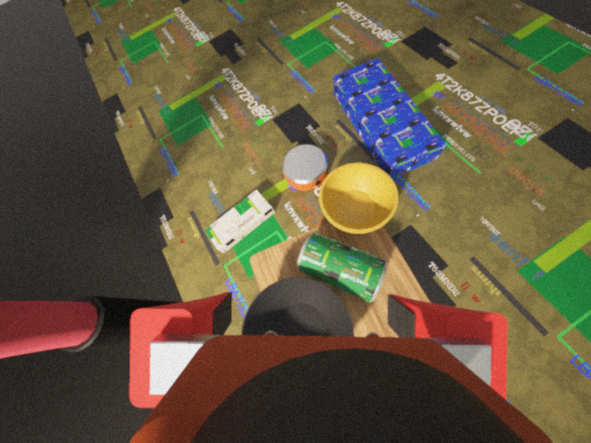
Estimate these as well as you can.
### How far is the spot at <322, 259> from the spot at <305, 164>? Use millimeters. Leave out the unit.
187

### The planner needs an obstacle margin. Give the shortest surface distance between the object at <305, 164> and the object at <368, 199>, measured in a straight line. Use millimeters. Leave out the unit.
19

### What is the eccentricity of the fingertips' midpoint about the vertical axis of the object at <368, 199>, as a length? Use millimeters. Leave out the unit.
185

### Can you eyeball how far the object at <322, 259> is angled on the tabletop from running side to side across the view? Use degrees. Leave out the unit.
25

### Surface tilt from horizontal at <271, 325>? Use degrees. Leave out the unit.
55

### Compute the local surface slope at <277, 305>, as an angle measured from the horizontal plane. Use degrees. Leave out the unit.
57

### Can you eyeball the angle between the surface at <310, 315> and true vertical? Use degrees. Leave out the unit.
90

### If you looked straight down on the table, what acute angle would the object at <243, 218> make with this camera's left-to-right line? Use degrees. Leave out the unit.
39

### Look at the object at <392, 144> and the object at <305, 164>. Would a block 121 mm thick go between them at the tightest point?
nope

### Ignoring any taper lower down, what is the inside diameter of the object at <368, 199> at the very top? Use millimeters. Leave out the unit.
115

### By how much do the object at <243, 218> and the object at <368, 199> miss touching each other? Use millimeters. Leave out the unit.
88

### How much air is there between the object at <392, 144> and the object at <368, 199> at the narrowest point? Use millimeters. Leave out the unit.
19

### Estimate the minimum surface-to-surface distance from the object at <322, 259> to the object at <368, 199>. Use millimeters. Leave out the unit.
19

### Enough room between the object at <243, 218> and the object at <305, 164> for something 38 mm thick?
yep

